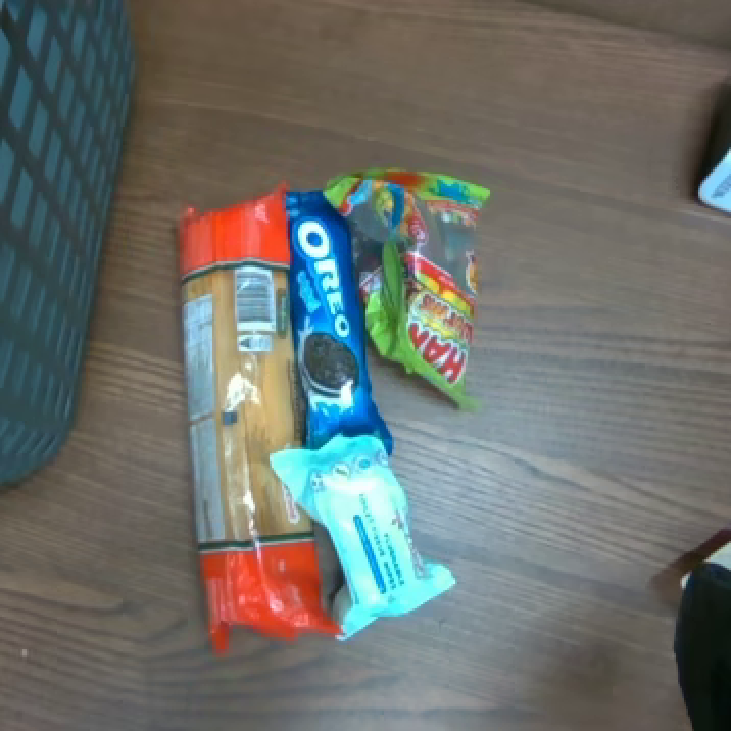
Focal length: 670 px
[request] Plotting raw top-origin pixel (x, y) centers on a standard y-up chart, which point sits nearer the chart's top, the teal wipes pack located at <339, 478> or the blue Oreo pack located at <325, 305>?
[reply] The teal wipes pack.
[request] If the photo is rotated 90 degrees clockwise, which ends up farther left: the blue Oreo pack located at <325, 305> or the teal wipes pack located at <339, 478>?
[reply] The teal wipes pack.
